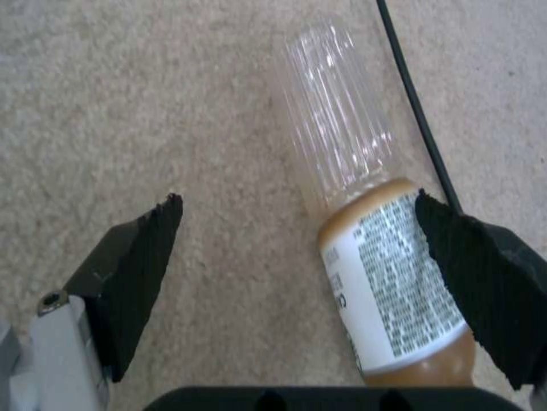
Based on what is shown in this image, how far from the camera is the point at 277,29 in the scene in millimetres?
161

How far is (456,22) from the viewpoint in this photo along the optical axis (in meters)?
0.219

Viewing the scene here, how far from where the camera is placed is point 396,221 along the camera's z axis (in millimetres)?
121

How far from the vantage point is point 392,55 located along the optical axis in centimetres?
18.7

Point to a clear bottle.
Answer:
[365, 228]

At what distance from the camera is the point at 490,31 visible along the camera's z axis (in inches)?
8.99

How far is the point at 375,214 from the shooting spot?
0.404 ft

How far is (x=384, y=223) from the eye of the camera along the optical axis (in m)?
0.122
